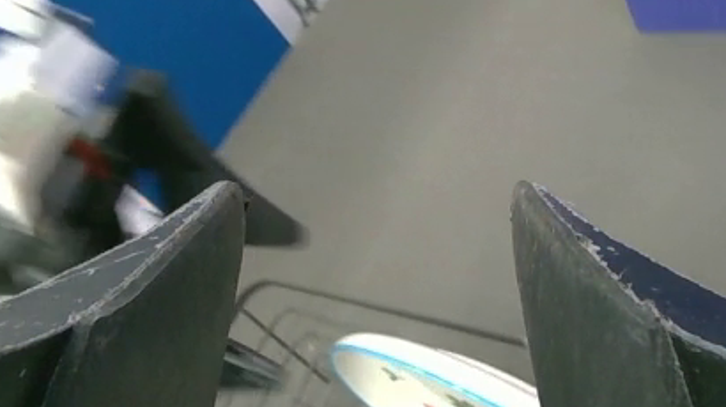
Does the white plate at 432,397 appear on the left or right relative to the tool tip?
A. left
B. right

B

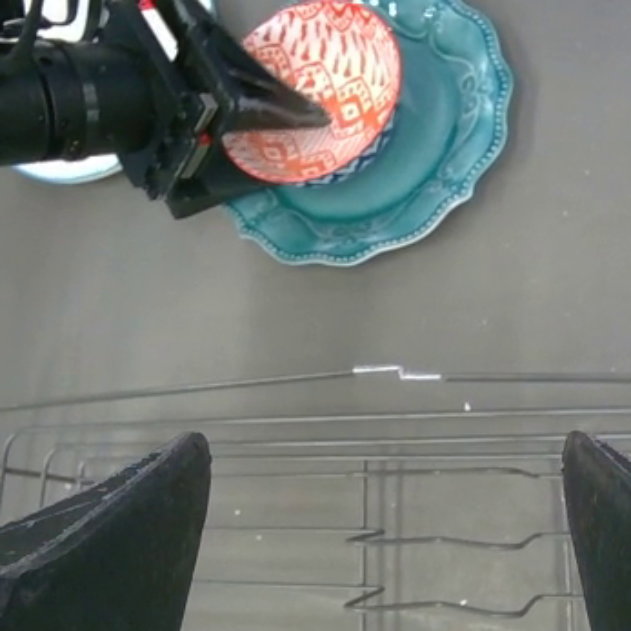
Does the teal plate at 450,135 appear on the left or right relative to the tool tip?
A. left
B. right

B

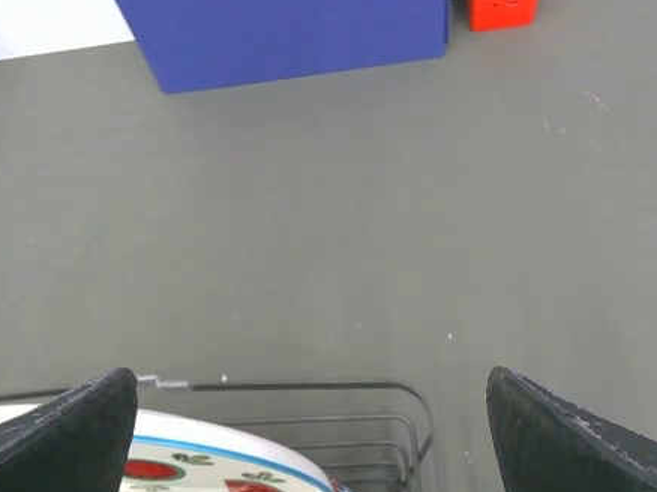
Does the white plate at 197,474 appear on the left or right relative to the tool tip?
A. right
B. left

B

